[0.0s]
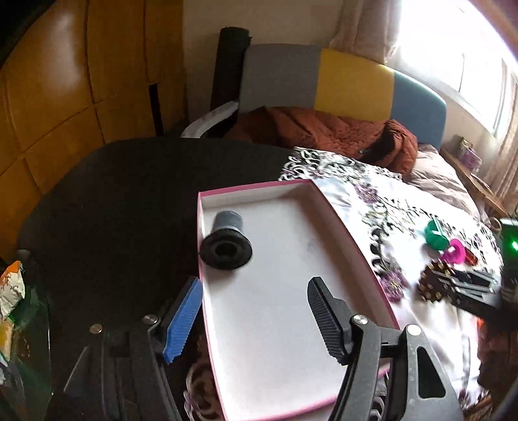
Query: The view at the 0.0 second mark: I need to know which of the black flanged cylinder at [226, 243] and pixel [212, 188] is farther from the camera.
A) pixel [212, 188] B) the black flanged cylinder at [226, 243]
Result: A
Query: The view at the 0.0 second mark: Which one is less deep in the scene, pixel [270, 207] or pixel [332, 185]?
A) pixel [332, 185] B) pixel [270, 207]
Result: B
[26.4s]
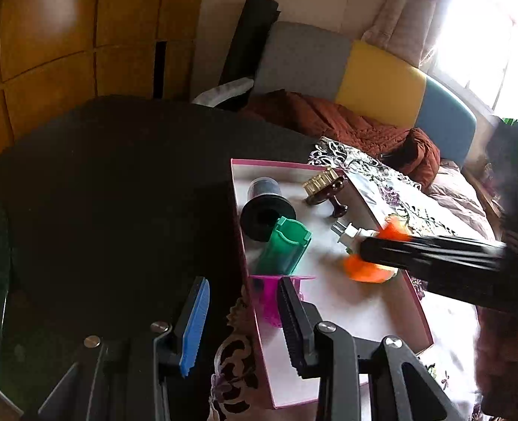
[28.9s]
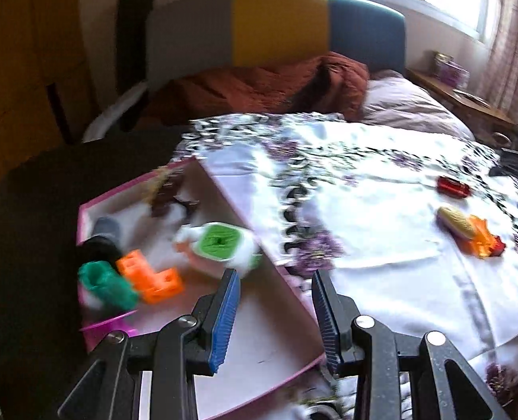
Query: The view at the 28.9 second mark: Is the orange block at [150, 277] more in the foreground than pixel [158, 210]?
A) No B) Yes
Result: B
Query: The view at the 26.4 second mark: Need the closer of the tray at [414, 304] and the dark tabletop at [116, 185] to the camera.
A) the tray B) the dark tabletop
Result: A
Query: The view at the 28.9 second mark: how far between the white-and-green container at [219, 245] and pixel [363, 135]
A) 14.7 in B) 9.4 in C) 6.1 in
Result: A
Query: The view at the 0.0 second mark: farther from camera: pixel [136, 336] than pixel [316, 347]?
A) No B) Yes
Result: A
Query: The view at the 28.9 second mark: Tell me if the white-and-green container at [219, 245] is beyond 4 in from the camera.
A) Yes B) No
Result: A
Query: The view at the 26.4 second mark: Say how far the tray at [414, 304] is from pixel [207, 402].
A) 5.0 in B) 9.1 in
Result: B
